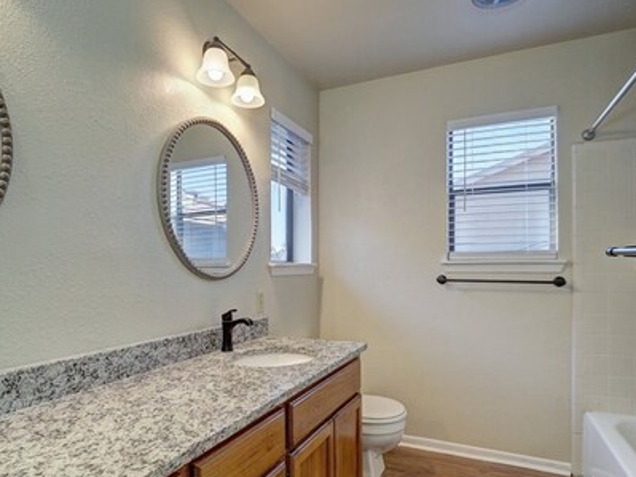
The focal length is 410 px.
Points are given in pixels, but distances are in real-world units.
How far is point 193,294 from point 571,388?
2122 millimetres

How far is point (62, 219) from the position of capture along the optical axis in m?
1.14

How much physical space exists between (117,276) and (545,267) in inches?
88.4

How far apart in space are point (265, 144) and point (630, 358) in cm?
223

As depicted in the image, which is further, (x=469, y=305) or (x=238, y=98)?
(x=469, y=305)

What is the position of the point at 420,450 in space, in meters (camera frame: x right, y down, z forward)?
(0.63, 1.35, 2.58)

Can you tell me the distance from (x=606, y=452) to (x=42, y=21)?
267 cm

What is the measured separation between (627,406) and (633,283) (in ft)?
2.10

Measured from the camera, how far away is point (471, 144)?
2.69 meters

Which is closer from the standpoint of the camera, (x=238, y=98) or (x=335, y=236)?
(x=238, y=98)

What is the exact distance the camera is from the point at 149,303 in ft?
4.67

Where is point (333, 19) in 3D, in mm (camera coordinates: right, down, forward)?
(62, -1091, 2205)

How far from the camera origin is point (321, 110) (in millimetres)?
3014

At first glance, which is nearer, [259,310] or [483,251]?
[259,310]

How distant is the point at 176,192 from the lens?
1.59 meters

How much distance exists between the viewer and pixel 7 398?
93cm

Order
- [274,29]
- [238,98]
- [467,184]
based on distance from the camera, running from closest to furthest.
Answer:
[238,98]
[274,29]
[467,184]

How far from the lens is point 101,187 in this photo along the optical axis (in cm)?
128

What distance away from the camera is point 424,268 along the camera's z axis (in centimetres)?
268

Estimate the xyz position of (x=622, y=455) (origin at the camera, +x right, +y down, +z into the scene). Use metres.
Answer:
(1.24, 0.90, 1.77)

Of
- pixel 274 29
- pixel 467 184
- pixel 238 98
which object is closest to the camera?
pixel 238 98

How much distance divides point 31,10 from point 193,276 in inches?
39.1

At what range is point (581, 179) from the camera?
2.43 metres
